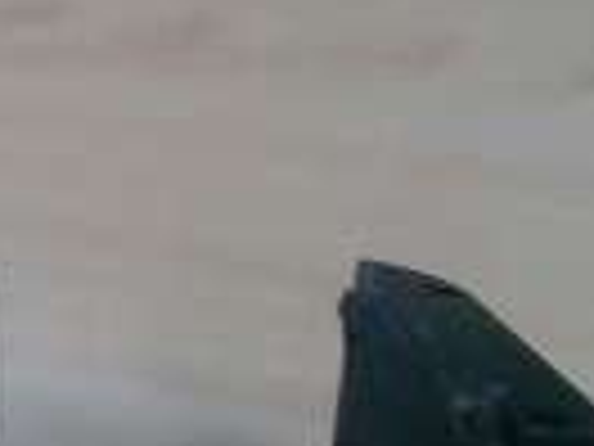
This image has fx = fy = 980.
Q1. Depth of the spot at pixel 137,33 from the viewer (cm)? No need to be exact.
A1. ~22 cm

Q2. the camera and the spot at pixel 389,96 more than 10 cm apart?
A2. Yes

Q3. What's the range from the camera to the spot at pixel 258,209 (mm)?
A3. ~190 mm

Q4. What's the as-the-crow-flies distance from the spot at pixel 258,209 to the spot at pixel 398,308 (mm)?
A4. ~99 mm

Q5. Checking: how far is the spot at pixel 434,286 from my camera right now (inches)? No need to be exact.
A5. ~4 in

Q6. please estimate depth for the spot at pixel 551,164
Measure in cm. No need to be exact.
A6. ~20 cm

